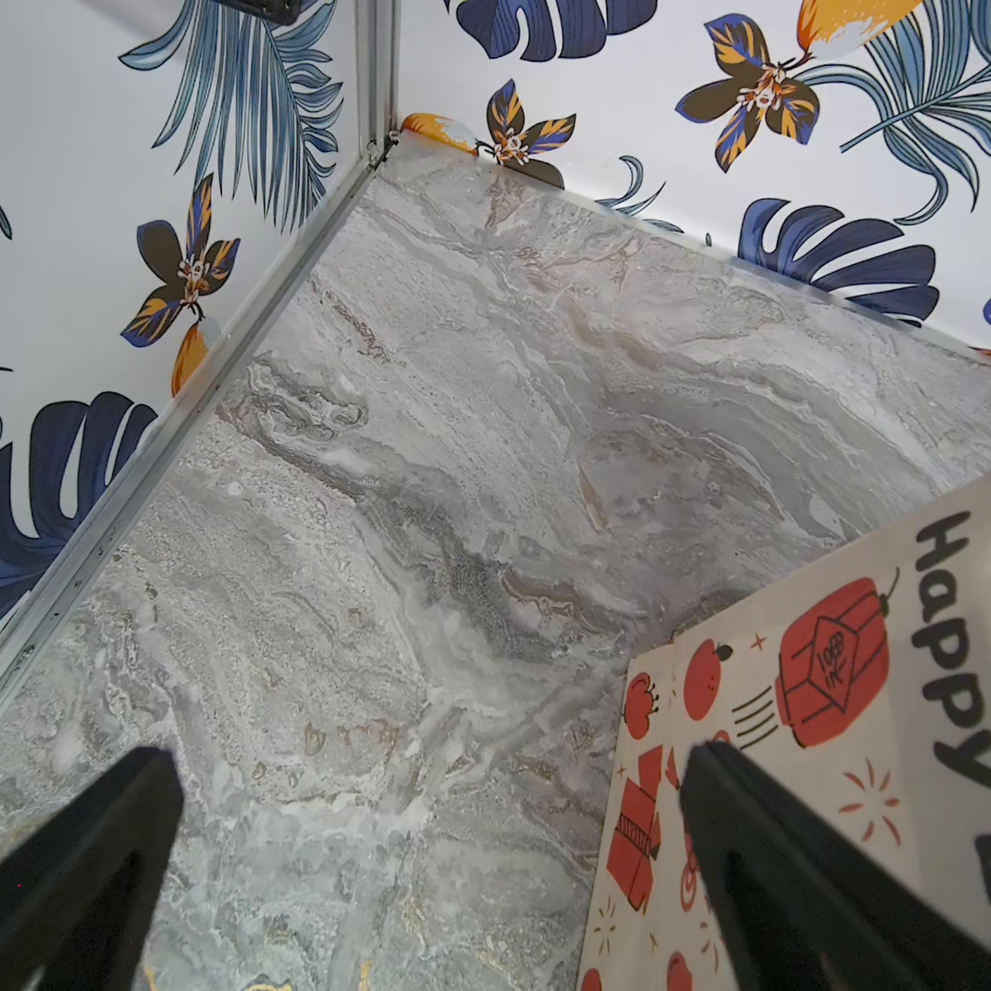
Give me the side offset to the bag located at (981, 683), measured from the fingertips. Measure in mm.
Right 140 millimetres.
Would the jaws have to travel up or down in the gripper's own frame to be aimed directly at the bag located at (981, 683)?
Down.
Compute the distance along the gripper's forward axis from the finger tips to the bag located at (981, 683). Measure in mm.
40 millimetres.
